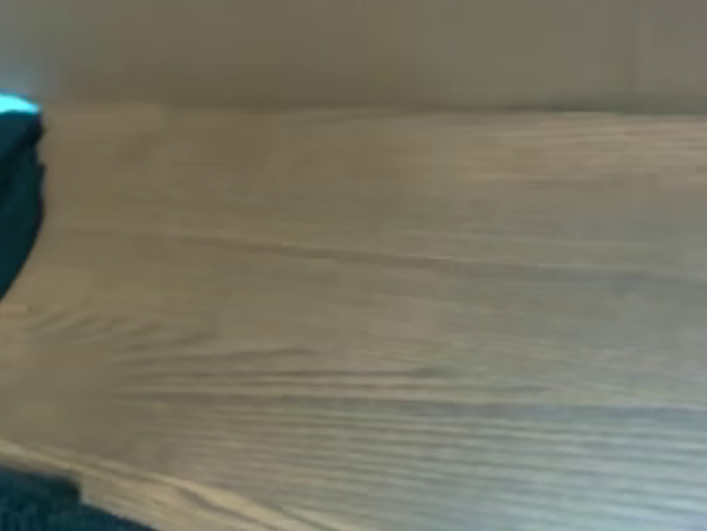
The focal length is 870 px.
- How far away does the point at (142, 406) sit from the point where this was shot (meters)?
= 0.645
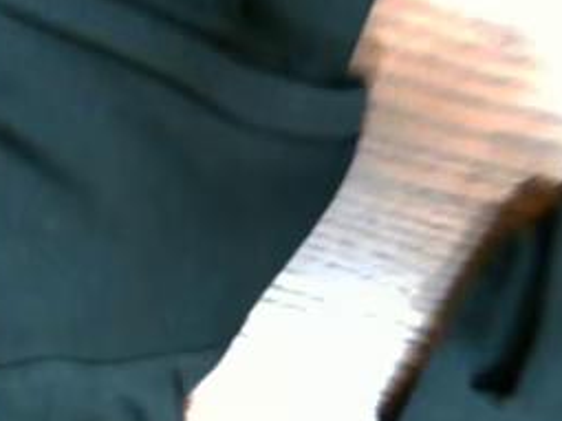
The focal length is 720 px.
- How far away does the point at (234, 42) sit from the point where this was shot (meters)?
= 0.186
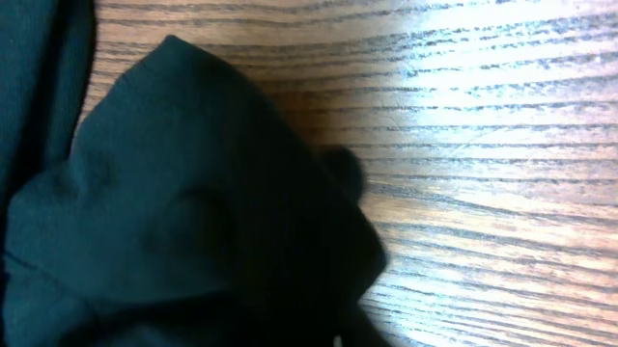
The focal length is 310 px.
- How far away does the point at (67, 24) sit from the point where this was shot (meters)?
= 0.095
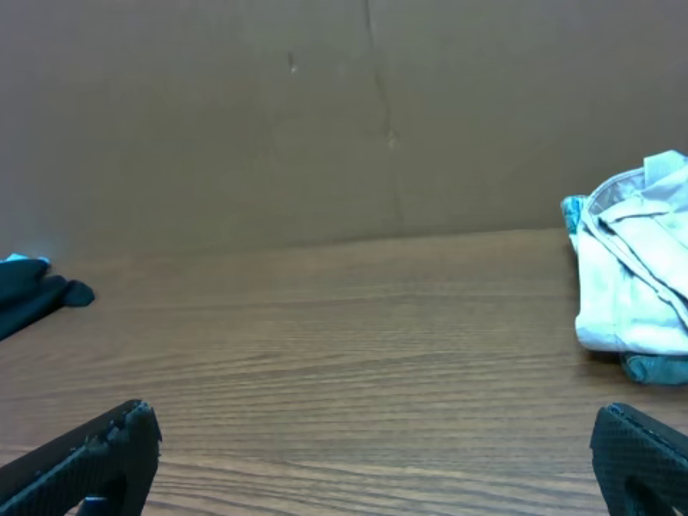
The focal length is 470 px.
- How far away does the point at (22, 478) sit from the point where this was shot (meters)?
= 0.065
